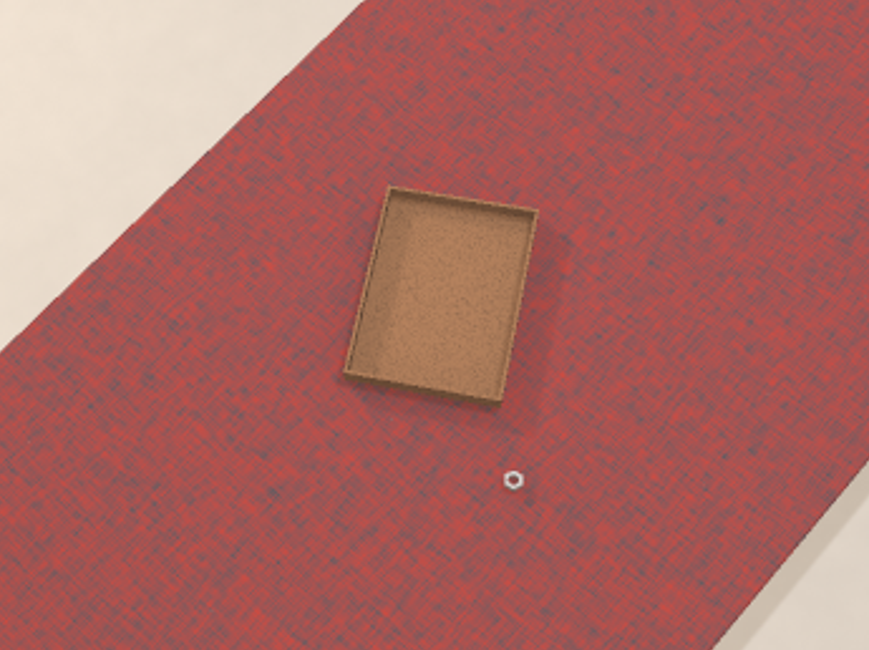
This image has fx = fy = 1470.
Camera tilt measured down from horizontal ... 66 degrees
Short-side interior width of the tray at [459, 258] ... 5 in
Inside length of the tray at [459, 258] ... 6 in
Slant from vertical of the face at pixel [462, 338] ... 90 degrees
